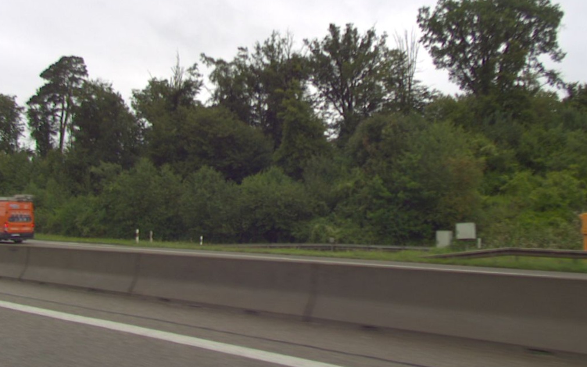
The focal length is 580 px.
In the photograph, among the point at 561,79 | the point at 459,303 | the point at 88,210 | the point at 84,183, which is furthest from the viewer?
the point at 561,79

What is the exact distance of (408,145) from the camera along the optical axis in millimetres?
45851

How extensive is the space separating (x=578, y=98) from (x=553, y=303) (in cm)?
7622

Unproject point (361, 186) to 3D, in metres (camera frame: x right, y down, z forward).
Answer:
(5.84, 0.35, 51.48)

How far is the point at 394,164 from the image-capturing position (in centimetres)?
4563

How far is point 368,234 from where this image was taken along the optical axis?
45.8m

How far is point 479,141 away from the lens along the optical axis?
59609 millimetres

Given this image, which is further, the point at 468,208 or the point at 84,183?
the point at 84,183

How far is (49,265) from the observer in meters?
12.3

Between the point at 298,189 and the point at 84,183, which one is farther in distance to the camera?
the point at 84,183

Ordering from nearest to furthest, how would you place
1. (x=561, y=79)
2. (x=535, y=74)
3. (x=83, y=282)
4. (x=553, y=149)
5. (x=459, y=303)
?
(x=459, y=303) → (x=83, y=282) → (x=553, y=149) → (x=535, y=74) → (x=561, y=79)

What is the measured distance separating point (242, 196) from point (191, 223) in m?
7.50

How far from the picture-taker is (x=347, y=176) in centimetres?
5250

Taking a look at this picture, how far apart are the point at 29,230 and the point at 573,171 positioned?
41.8 meters

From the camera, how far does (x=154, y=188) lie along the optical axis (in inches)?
2214

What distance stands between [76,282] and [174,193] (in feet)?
142

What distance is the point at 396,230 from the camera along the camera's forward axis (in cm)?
4411

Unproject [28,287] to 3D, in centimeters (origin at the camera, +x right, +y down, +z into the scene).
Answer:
(-559, 212, 1169)

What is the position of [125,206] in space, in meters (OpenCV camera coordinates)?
(-16.05, 2.10, 54.09)

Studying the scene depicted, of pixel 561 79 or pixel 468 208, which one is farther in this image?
pixel 561 79

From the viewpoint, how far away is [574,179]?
4611cm

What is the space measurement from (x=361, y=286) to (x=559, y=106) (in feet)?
253

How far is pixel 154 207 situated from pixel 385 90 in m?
37.7
